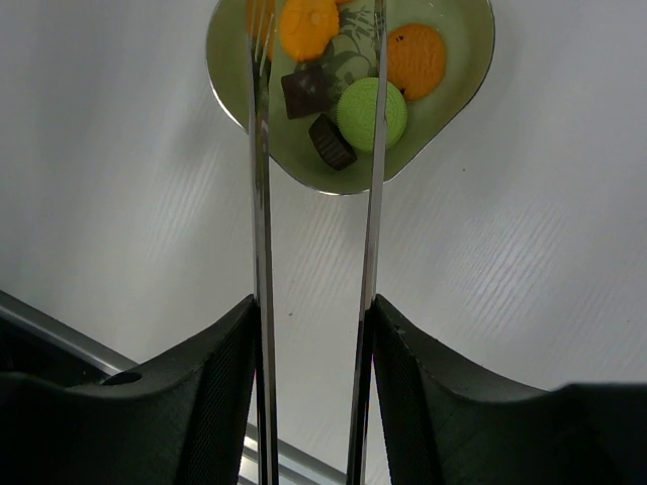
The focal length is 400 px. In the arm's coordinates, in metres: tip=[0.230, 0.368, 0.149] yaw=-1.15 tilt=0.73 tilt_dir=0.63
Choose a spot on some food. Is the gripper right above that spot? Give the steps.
Food: pixel (417, 47)
Where the gripper would land: (350, 245)
Error right in the picture ~ 0.039 m
Error up in the picture ~ 0.122 m
Picture right, in the arm's axes = (cos(yaw), sin(yaw)) = (cos(-1.15), sin(-1.15)) = (0.408, -0.913)
Picture up, in the arm's axes = (-sin(yaw), cos(yaw)) = (0.913, 0.408)
Move = error right * picture right + error up * picture up = 0.039 * (0.408, -0.913) + 0.122 * (0.913, 0.408) = (0.127, 0.014) m
Target = tip + move = (0.230, 0.368) + (0.127, 0.014) = (0.357, 0.382) m
Distance to move = sqrt(0.127**2 + 0.014**2) = 0.128 m
Lined up (within 0.02 m)? 0.128 >= 0.02, so no
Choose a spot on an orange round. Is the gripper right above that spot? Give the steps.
Orange round: pixel (308, 24)
Where the gripper would land: (350, 245)
Error right in the picture ~ -0.024 m
Error up in the picture ~ 0.135 m
Picture right, in the arm's axes = (cos(yaw), sin(yaw)) = (cos(-1.15), sin(-1.15)) = (0.408, -0.913)
Picture up, in the arm's axes = (-sin(yaw), cos(yaw)) = (0.913, 0.408)
Move = error right * picture right + error up * picture up = -0.024 * (0.408, -0.913) + 0.135 * (0.913, 0.408) = (0.113, 0.077) m
Target = tip + move = (0.230, 0.368) + (0.113, 0.077) = (0.343, 0.445) m
Distance to move = sqrt(0.113**2 + 0.077**2) = 0.137 m
Lined up (within 0.02 m)? 0.137 >= 0.02, so no
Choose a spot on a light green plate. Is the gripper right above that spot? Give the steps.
Light green plate: pixel (463, 22)
Where the gripper would land: (350, 245)
Error right in the picture ~ 0.063 m
Error up in the picture ~ 0.132 m
Picture right, in the arm's axes = (cos(yaw), sin(yaw)) = (cos(-1.15), sin(-1.15)) = (0.408, -0.913)
Picture up, in the arm's axes = (-sin(yaw), cos(yaw)) = (0.913, 0.408)
Move = error right * picture right + error up * picture up = 0.063 * (0.408, -0.913) + 0.132 * (0.913, 0.408) = (0.146, -0.004) m
Target = tip + move = (0.230, 0.368) + (0.146, -0.004) = (0.376, 0.364) m
Distance to move = sqrt(0.146**2 + (-0.004)**2) = 0.146 m
Lined up (within 0.02 m)? 0.146 >= 0.02, so no
